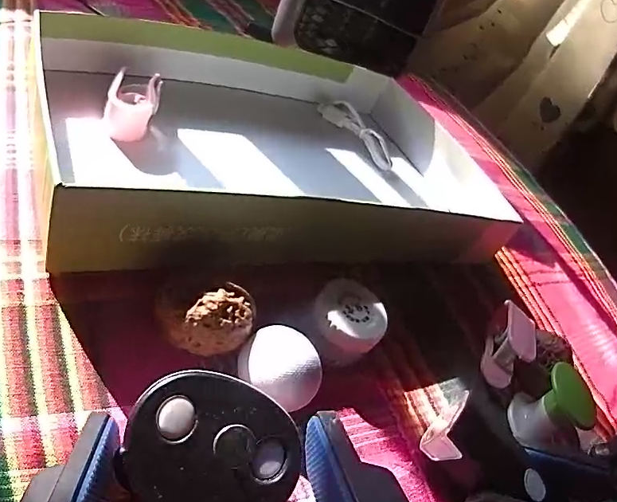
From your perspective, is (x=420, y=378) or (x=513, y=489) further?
(x=420, y=378)

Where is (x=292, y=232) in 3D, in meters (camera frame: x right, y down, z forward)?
(-0.006, -0.007, 0.177)

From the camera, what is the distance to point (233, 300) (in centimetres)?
14.0

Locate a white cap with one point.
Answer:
(351, 310)

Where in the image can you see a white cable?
[360, 131]

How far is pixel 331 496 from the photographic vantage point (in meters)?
0.092

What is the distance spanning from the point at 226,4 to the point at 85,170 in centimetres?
34.1

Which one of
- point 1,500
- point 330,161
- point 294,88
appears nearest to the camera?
point 1,500

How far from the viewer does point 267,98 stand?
29.8 centimetres

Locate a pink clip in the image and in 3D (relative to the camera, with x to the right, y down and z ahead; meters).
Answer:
(131, 115), at (-0.074, -0.060, 0.198)

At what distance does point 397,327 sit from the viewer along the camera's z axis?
205 millimetres

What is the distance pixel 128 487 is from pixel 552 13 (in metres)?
0.915

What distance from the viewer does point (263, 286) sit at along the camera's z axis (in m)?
0.183

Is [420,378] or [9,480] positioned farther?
[420,378]

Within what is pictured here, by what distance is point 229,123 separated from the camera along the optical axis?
0.255 metres

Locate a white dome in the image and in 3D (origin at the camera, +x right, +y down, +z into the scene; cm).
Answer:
(280, 366), at (-0.7, 3.2, 13.6)

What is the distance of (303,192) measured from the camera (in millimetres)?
239

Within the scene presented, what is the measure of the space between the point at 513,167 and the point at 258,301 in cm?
39.1

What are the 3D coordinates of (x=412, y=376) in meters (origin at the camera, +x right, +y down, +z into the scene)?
(0.043, 0.049, 0.189)

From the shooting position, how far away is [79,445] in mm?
91

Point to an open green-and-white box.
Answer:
(276, 228)

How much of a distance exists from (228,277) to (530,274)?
227mm
